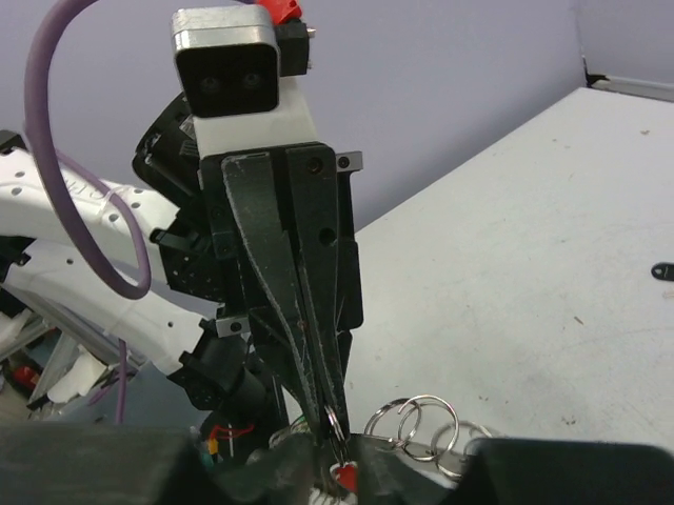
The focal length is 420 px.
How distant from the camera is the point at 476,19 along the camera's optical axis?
664 mm

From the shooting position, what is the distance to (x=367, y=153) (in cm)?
73.8

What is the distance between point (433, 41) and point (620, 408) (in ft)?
1.900

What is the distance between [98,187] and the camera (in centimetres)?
34.1

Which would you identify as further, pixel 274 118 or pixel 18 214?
pixel 18 214

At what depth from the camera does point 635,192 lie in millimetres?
488

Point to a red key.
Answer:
[343,479]

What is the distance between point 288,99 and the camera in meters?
0.194

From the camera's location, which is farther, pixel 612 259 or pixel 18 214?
pixel 612 259

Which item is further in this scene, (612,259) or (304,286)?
(612,259)

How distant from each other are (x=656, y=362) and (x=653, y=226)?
0.167 metres

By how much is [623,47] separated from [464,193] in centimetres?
35.4

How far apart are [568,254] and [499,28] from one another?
16.63 inches

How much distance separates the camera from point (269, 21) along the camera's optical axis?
170mm

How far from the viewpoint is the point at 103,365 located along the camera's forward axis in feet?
2.432

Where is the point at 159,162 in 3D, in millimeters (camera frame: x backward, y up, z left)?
(-278, 60, 118)

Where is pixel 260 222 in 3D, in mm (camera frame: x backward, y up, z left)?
(-171, 12, 31)

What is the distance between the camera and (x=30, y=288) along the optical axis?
39.6cm
